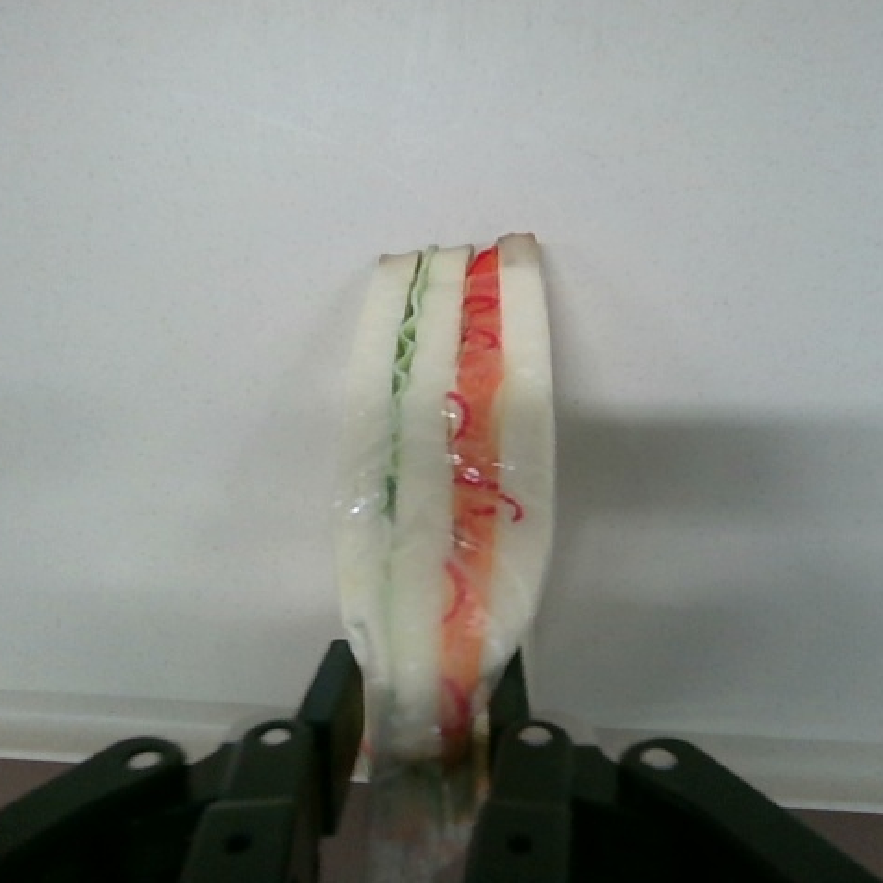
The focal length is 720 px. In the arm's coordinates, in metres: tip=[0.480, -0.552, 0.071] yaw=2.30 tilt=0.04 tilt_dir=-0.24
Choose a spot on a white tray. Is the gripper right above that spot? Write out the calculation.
White tray: pixel (809, 271)
Spot straight below the gripper: (427, 678)
Error right in the picture ≈ 0.107 m
Error up in the picture ≈ 0.092 m
Picture right, in the arm's axes = (cos(yaw), sin(yaw)) = (cos(2.30), sin(2.30)) = (-0.666, 0.746)
Picture up, in the arm's axes = (-sin(yaw), cos(yaw)) = (-0.746, -0.666)
Move = error right * picture right + error up * picture up = 0.107 * (-0.666, 0.746) + 0.092 * (-0.746, -0.666) = (-0.140, 0.019) m
Goal = tip + move = (0.480, -0.552) + (-0.140, 0.019) = (0.340, -0.533) m
Length of the move = sqrt((-0.140)^2 + 0.019^2) = 0.141 m
Lined up (within 0.02 m)? 0.141 >= 0.02, so no
